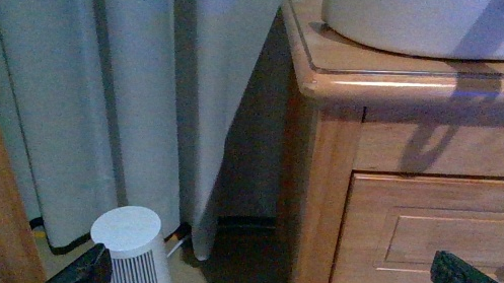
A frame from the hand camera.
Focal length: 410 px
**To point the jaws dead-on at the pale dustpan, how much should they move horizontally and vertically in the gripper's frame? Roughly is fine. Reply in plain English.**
7 inches right and 1 inch up in the end effector's frame.

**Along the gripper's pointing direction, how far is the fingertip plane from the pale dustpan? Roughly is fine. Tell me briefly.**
It's 10 inches.

